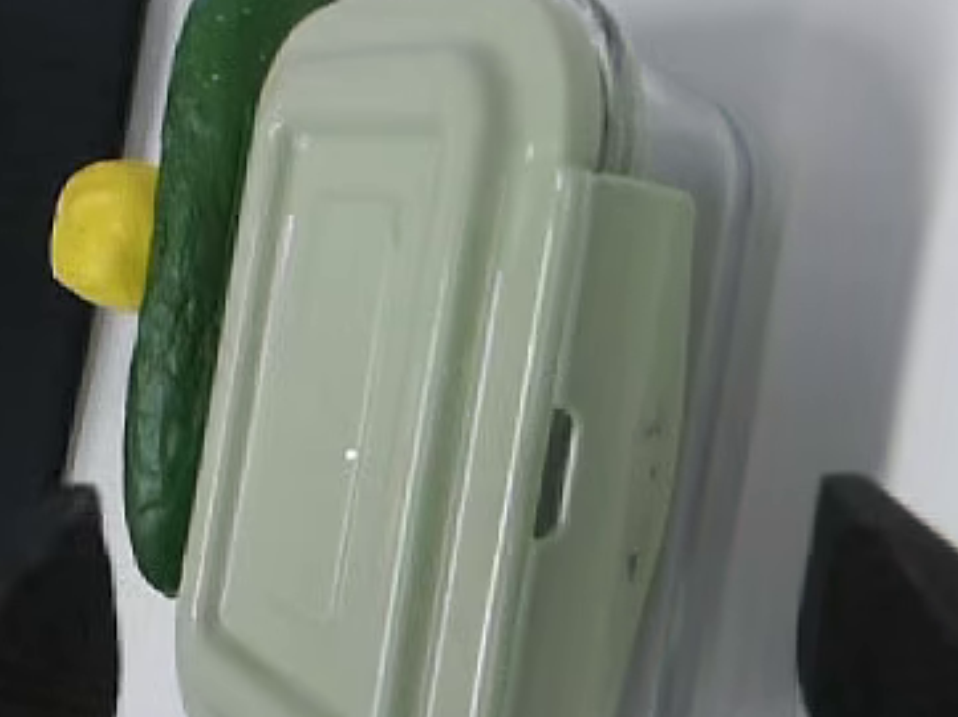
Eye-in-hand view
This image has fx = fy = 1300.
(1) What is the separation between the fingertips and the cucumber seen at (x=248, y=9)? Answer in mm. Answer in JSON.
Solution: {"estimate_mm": 238}
